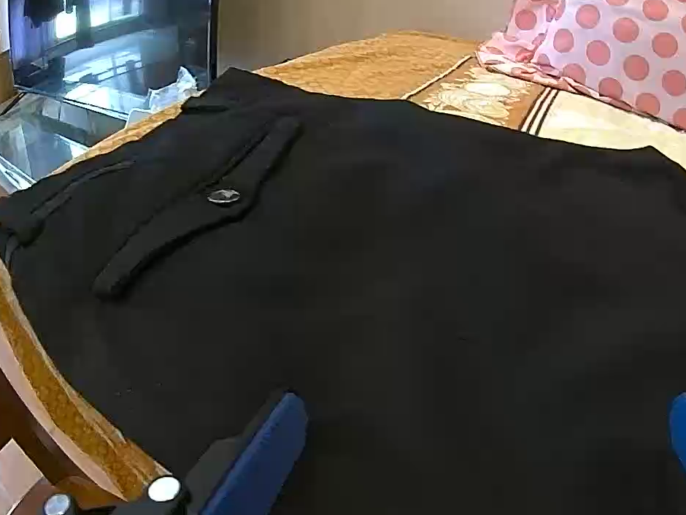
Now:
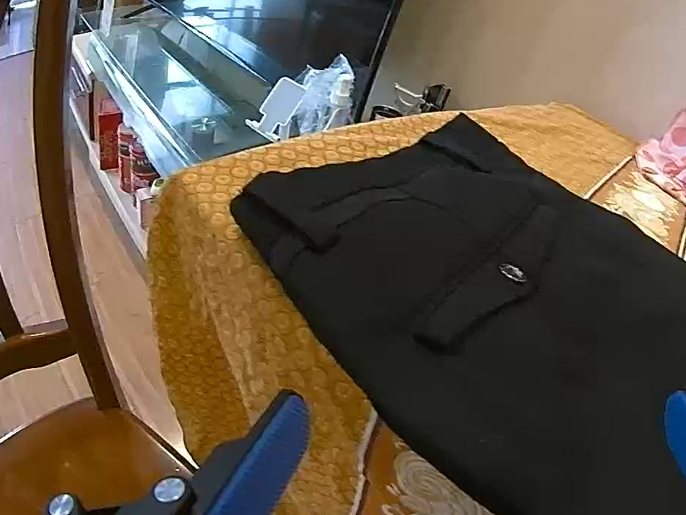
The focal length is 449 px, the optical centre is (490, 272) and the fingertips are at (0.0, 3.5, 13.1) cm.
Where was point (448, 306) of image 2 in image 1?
[124, 253]
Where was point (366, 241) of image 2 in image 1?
[70, 219]
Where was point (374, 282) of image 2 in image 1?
[65, 254]
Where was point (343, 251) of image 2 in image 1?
[46, 237]
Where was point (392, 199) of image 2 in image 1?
[110, 171]
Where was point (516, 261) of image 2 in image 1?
[232, 184]
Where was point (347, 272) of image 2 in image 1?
[46, 253]
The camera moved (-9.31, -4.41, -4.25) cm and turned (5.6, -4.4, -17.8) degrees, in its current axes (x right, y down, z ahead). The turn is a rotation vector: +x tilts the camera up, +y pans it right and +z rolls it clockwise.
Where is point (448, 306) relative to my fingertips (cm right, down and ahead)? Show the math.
Match in image 1: (124, 253)
Lens distortion: too large to triangulate
Estimated depth ~ 16.9 cm
Right of the camera = (x - centre x) * depth / focal length = (448 - 490) * 16.9 / 449 = -1.6 cm
Down from the camera = (y - centre y) * depth / focal length = (306 - 272) * 16.9 / 449 = 1.3 cm
Offset = (right, down, depth) - fingertips = (-1.6, 1.3, 16.9) - (0.0, 3.5, 13.1) = (-1.6, -2.2, 3.8) cm
If I closed now, would that point be between the fingertips? no
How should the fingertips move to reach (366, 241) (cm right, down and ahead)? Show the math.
Match in image 1: (70, 219)
Lens distortion: too large to triangulate
Estimated depth ~ 17.4 cm
Right of the camera = (x - centre x) * depth / focal length = (366 - 490) * 17.4 / 449 = -4.8 cm
Down from the camera = (y - centre y) * depth / focal length = (241 - 272) * 17.4 / 449 = -1.2 cm
Offset = (right, down, depth) - fingertips = (-4.8, -1.2, 17.4) - (0.0, 3.5, 13.1) = (-4.8, -4.7, 4.3) cm
If I closed now, would that point be between the fingertips? no
